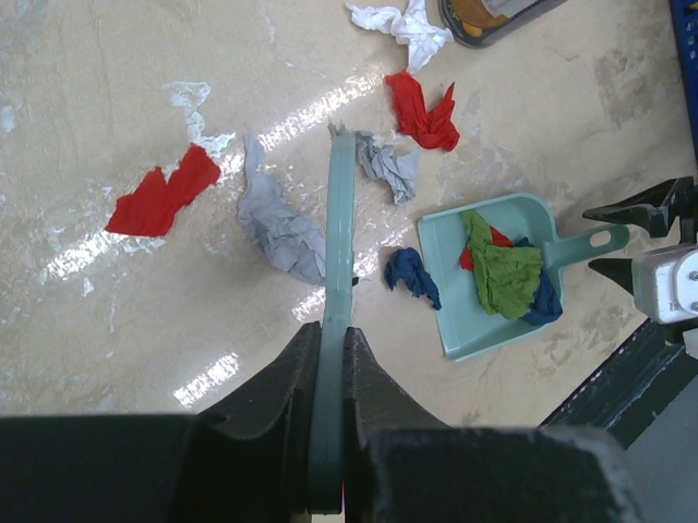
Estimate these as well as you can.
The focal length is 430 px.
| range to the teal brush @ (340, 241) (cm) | 16.4 |
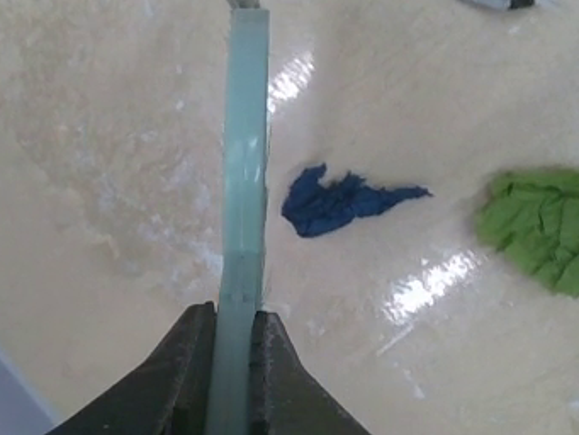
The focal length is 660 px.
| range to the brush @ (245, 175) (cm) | 15.7 |
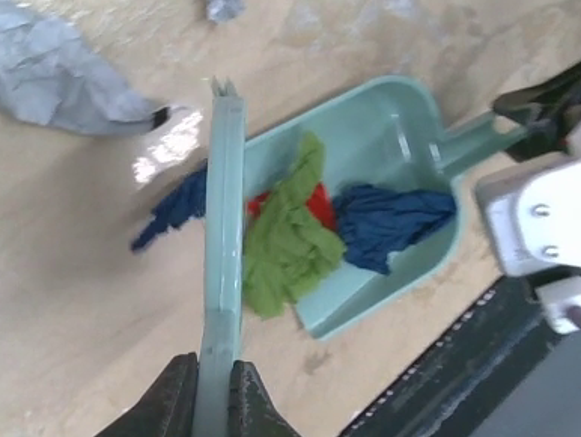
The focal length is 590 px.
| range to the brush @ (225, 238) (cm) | 16.3 |
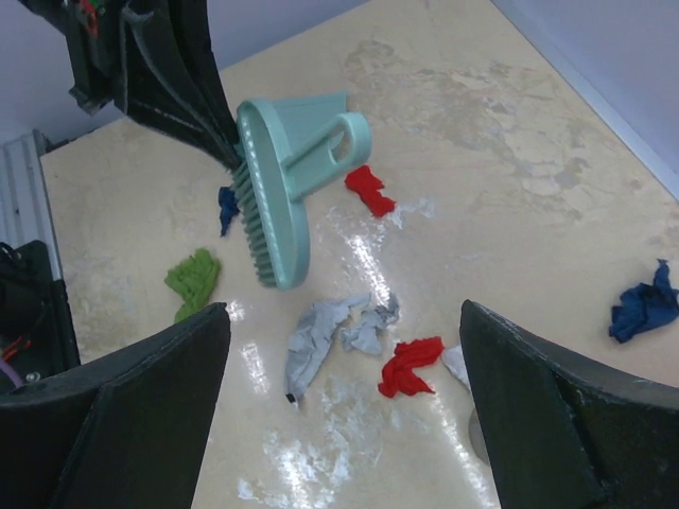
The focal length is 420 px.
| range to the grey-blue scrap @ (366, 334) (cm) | 44.6 |
